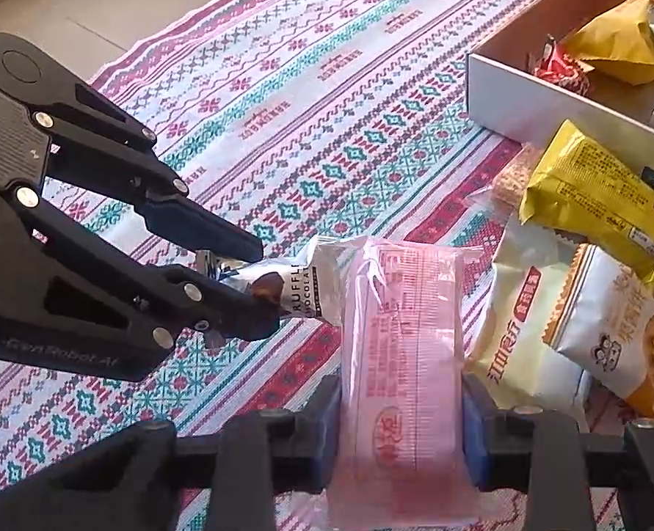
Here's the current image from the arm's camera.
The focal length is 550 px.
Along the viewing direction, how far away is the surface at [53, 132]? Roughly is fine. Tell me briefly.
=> It's 16 cm away.
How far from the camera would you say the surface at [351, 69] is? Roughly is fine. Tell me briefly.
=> Roughly 36 cm from the viewpoint.
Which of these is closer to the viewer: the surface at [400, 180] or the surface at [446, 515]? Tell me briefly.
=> I'd say the surface at [446, 515].
